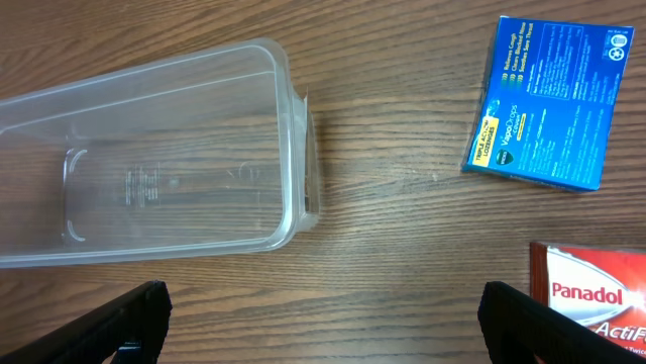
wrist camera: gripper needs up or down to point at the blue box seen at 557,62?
Up.
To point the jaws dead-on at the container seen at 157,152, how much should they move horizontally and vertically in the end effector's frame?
Left by 171 mm, down by 43 mm.
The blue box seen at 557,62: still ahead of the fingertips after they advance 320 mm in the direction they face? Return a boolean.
False
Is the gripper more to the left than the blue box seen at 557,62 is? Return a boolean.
True
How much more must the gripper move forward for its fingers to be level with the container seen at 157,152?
Around 248 mm.
